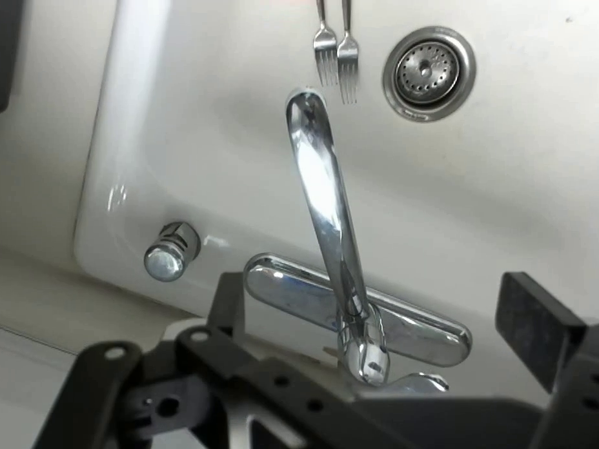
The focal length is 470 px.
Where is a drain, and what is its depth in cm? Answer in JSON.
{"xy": [430, 65], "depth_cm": 59.4}
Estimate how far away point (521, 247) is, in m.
0.628
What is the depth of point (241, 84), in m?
0.612
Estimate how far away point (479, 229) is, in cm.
63.8
